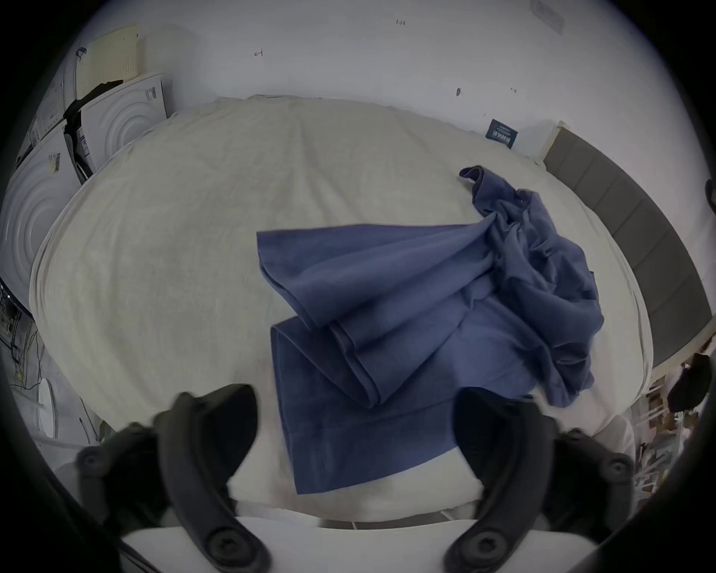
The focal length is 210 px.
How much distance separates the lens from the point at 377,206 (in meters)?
0.22

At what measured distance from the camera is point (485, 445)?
0.06m

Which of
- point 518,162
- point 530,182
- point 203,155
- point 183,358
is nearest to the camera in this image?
point 183,358

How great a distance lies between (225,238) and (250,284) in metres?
0.06

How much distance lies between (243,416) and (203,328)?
82 millimetres

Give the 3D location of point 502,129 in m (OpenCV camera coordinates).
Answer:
(0.764, -0.838, 0.742)

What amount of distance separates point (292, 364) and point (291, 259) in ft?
0.26

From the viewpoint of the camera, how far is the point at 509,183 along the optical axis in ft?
1.18

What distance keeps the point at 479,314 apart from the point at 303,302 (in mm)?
141

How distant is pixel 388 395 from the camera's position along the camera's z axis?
116 millimetres

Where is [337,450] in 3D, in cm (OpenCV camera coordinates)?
(-1.2, 9.5, 10.1)

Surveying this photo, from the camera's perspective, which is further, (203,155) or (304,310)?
(203,155)

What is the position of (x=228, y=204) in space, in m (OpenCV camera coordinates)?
(-0.142, -0.091, 0.193)

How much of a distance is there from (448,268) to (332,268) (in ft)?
0.31

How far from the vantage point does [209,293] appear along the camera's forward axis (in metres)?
0.14

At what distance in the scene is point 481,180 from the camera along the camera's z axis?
257 mm

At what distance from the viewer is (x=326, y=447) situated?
0.10 m

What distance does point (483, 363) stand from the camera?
0.14m

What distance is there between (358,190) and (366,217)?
49mm

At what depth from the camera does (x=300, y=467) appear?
3.58 inches

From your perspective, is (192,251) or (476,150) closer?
(192,251)

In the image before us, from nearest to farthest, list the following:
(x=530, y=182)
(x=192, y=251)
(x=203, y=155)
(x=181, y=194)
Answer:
(x=192, y=251), (x=181, y=194), (x=203, y=155), (x=530, y=182)

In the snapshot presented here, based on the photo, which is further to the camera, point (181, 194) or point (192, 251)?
point (181, 194)
